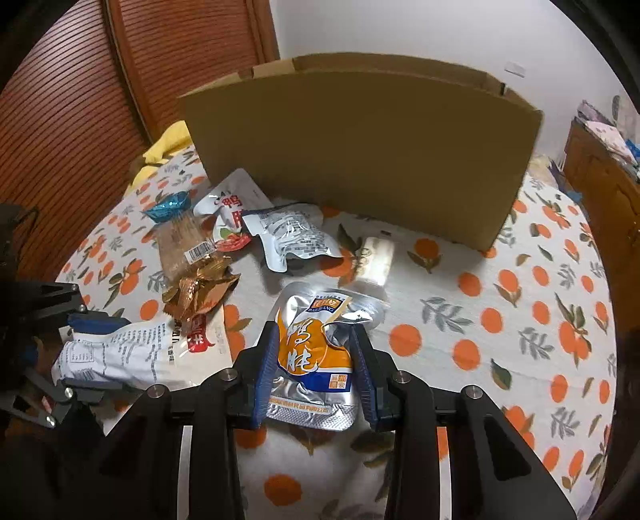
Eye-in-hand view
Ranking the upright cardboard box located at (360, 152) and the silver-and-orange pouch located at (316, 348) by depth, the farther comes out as the upright cardboard box.
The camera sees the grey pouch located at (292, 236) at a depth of 17.5 centimetres.
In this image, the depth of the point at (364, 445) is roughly 10.2 centimetres.
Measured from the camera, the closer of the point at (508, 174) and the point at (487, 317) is the point at (508, 174).
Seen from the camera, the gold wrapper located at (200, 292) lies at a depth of 15.0 centimetres.
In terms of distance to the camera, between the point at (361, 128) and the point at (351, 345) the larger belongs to the point at (361, 128).
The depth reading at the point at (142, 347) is 12.7 centimetres.
